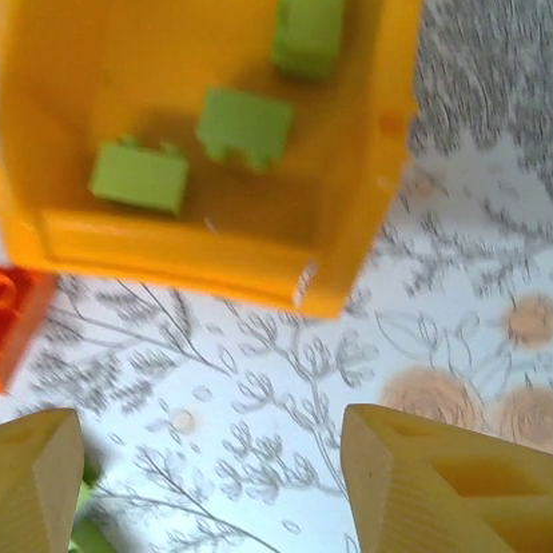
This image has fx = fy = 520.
For the fingertips to be even with the orange-yellow container at column 123, row 12, the arm must advance 17.3 centimetres.
To line up with the orange-yellow container at column 123, row 12, the gripper must shift left.
In the wrist camera view, aligning the jaws with the small light green brick at column 131, row 175 takes a move of 2.6 centimetres left and 1.2 centimetres up.
The distance between the lens and the small light green brick at column 131, row 175 is 18.4 centimetres.
In the gripper's frame, the orange-yellow container at column 123, row 12 sits relative to its pointing line, up or down, at 6.3 centimetres up.
